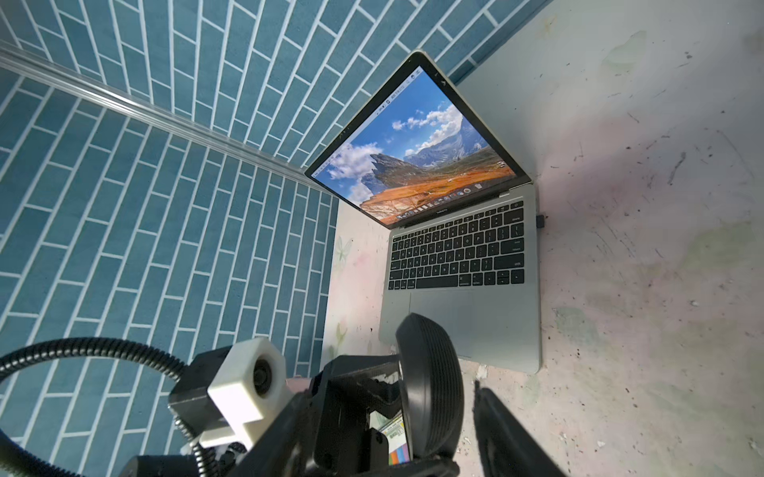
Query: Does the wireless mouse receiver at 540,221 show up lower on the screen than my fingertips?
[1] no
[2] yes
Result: 1
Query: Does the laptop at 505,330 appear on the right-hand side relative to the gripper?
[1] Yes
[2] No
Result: 1
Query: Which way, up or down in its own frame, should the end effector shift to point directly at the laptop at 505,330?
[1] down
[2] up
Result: 1
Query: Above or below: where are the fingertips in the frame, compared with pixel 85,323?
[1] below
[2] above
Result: 1
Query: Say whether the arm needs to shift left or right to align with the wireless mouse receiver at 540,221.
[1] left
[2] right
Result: 2
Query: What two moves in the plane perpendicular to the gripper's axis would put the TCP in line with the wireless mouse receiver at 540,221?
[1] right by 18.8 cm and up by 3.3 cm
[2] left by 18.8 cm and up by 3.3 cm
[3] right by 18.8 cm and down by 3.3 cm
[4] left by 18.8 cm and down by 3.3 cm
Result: 3
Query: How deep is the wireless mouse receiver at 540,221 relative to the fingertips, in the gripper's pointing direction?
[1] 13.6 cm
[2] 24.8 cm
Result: 2
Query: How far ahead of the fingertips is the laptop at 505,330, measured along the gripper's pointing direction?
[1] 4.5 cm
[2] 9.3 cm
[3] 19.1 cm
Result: 3
